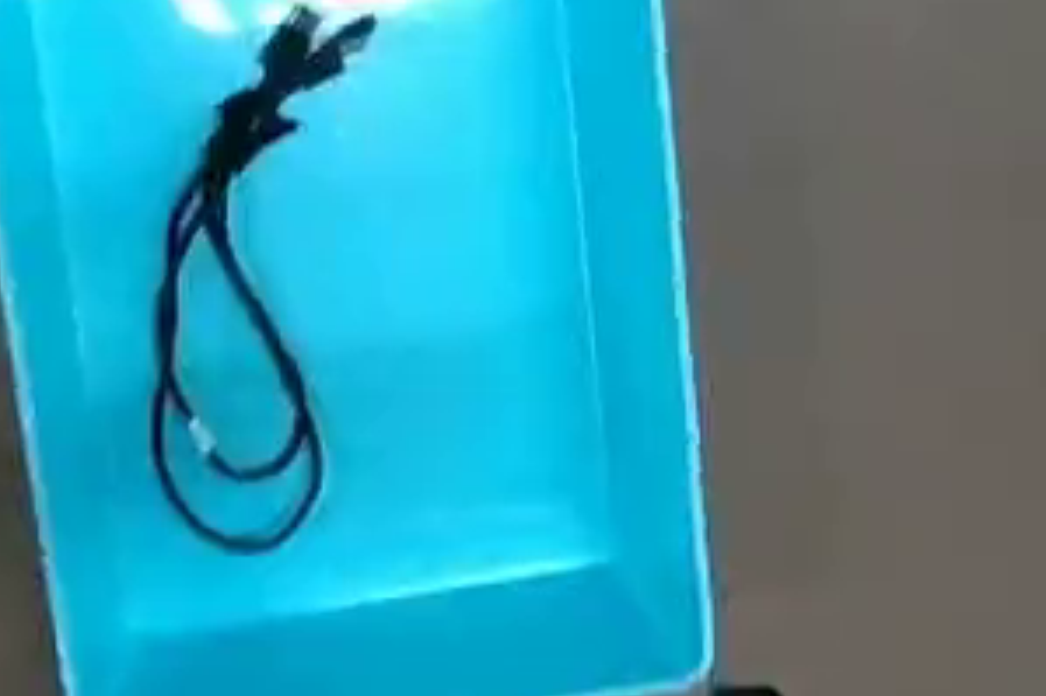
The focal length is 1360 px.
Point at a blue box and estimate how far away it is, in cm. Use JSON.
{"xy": [456, 246], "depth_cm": 58.4}
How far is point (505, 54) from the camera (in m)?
0.57
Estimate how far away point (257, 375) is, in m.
0.58
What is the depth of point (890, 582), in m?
0.63
